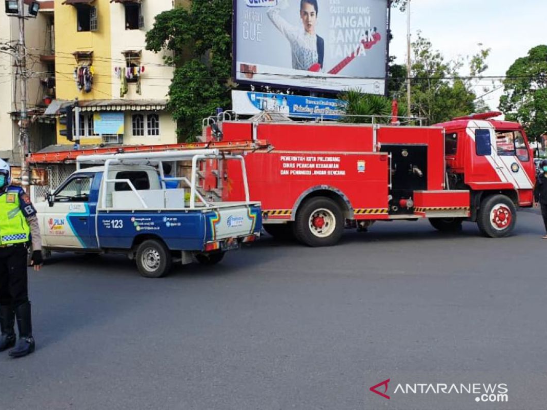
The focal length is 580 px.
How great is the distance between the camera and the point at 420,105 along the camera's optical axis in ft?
111

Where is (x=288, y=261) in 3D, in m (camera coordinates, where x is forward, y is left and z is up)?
(10.47, -0.27, -1.00)

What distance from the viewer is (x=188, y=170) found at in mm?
11415

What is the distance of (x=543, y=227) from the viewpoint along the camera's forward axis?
1593cm

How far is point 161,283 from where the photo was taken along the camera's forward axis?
8.49 metres

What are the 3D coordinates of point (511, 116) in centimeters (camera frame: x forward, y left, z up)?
(5235, -2121, 793)

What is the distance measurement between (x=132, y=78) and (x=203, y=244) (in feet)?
78.4

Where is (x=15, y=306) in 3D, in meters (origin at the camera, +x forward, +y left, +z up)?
(5.14, 2.28, -0.90)

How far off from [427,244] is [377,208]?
1370mm

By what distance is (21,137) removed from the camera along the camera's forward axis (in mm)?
19719

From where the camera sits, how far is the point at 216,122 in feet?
39.2

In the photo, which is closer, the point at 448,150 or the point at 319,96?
the point at 448,150

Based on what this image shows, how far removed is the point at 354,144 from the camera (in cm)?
1235

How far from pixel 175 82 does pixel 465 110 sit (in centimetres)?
1717

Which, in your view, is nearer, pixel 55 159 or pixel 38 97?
pixel 55 159

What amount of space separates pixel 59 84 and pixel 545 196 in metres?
26.4

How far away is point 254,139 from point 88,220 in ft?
11.1

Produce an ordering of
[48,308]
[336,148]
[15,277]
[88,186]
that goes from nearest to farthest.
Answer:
[15,277], [48,308], [88,186], [336,148]

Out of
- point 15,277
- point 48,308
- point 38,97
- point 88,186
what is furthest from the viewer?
point 38,97

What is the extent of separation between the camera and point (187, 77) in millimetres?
27932

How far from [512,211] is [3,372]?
11.7 metres

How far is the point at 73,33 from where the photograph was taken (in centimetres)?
3114

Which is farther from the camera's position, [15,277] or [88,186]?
[88,186]
